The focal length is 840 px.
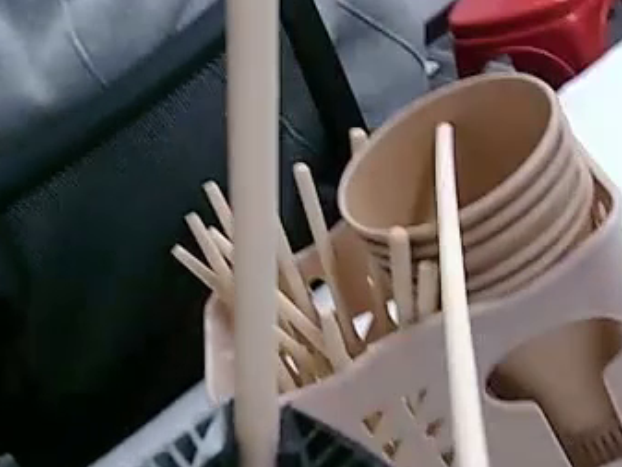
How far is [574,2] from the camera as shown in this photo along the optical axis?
109.2 cm

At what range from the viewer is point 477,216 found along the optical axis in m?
0.24

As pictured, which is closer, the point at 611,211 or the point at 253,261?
the point at 253,261

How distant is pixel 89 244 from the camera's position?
57.3cm

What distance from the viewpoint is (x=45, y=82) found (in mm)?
608

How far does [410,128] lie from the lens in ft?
0.94

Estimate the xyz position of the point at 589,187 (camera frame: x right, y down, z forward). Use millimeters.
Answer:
(82, -13, 251)

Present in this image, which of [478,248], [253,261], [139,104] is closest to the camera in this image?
[253,261]

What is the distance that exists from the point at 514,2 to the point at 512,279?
0.97 m

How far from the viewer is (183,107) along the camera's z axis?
1.815ft

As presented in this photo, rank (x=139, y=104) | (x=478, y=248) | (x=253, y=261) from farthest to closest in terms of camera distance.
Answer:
(x=139, y=104) > (x=478, y=248) > (x=253, y=261)

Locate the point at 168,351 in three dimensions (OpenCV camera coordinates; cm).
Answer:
(-11.2, 9.3, 65.2)

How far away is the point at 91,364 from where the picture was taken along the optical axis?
62.7 cm

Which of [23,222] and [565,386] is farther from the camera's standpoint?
[23,222]

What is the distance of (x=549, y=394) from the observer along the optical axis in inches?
10.96

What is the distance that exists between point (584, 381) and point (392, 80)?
1.480ft

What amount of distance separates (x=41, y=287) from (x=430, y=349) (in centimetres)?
39.5

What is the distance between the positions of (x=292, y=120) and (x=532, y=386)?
37.0 centimetres

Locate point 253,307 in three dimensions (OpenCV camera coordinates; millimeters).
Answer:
(-8, 11, 124)

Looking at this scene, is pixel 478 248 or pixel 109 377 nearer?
pixel 478 248

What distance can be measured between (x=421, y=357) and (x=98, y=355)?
1.391 feet

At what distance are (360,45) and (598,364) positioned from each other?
1.475 ft

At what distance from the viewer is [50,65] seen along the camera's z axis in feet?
2.00
